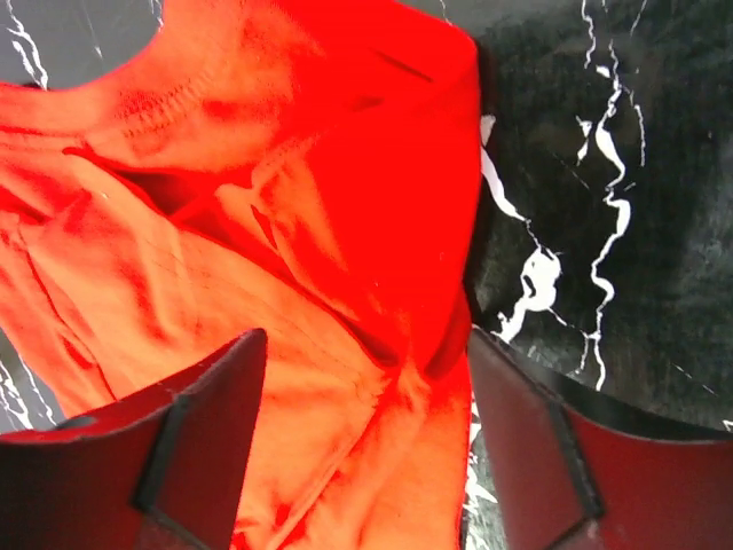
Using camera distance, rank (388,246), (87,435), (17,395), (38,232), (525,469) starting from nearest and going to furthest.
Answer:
(87,435) < (525,469) < (388,246) < (38,232) < (17,395)

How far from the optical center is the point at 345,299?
0.513ft

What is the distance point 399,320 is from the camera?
154 mm

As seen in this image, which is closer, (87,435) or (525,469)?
(87,435)

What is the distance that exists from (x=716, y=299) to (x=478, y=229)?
0.068 metres

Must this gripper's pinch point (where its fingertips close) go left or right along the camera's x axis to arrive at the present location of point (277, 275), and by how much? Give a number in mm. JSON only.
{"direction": "left", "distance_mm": 33}

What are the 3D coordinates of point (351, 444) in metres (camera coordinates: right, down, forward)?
(-0.008, 0.068, 0.185)

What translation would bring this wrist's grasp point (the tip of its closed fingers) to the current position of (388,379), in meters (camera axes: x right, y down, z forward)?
(0.008, 0.017, 0.015)

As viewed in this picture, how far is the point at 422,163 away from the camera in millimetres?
133

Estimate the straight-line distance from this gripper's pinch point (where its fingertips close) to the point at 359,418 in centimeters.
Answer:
4.7

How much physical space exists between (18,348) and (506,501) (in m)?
0.283

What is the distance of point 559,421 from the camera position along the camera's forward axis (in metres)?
0.079

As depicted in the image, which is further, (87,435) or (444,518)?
(444,518)

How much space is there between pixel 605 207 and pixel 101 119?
0.184 metres

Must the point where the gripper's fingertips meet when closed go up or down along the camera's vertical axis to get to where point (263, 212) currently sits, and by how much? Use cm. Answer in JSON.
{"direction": "up", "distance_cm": 4.3}

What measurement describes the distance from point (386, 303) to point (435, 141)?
0.055 m

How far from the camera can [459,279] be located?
145 millimetres

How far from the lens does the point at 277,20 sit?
13.4 centimetres

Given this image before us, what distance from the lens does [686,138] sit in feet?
0.367

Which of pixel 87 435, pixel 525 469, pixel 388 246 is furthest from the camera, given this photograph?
pixel 388 246

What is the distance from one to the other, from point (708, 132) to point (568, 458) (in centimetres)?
9.1

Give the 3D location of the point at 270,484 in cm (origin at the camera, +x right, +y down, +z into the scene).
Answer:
(-4.8, 9.8, 21.4)

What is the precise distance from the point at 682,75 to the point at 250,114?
0.406ft

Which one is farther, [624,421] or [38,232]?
[38,232]

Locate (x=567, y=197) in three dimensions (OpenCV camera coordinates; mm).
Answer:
(56, -24, 128)

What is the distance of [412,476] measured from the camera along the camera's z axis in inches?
7.20

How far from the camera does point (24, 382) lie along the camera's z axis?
11.53 inches
